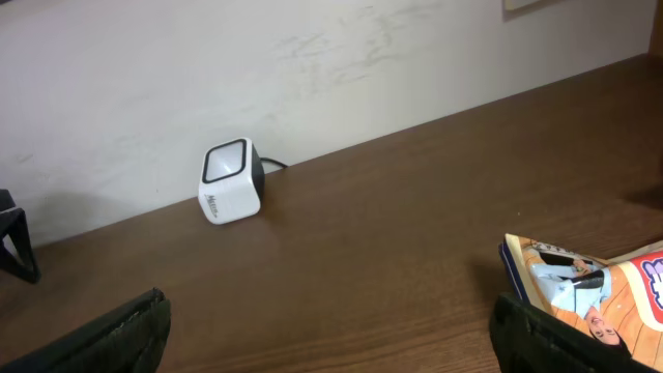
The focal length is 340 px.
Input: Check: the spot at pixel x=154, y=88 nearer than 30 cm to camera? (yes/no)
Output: No.
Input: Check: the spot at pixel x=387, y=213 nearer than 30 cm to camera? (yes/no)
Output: No.
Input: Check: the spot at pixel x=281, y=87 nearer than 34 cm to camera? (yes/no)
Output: No.
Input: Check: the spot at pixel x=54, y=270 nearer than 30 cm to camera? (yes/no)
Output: No.
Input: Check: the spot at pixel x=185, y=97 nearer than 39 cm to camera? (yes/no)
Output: No.
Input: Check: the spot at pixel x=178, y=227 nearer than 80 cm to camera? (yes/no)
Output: Yes.
